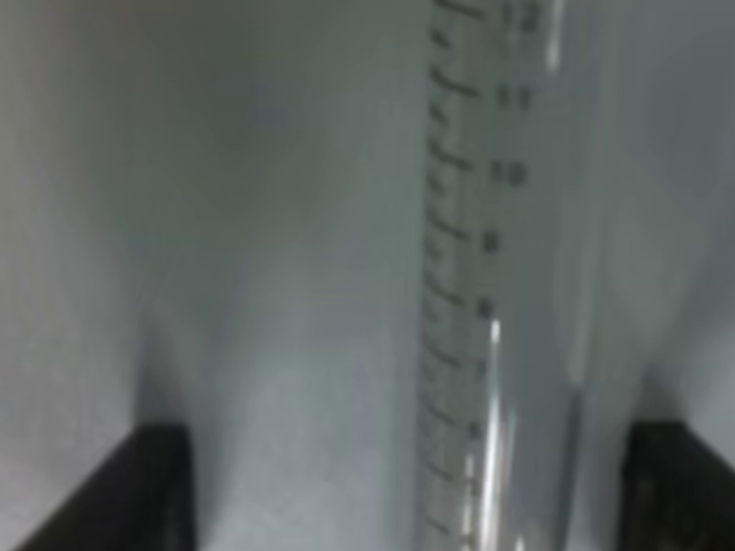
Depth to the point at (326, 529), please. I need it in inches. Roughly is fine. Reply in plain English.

5 in or so.

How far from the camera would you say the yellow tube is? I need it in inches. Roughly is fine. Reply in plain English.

I don't see a yellow tube.

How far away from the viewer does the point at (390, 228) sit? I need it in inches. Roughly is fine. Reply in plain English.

About 4 in from the camera.

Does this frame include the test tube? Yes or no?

Yes

